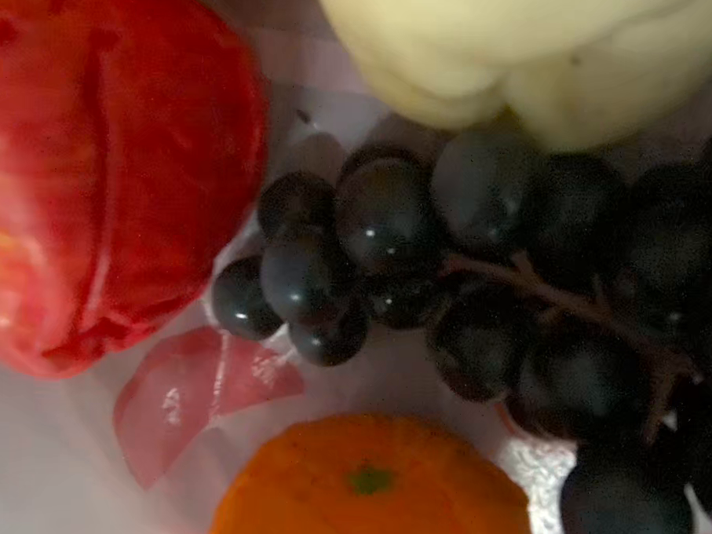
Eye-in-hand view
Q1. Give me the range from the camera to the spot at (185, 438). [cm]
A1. 14.3

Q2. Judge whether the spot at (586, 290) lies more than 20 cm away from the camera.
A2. nope

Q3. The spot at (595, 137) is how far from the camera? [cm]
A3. 8.1

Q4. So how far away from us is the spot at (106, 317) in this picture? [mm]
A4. 84

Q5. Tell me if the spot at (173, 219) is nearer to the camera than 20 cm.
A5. yep

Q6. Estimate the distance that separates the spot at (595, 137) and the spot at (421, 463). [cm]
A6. 6.3

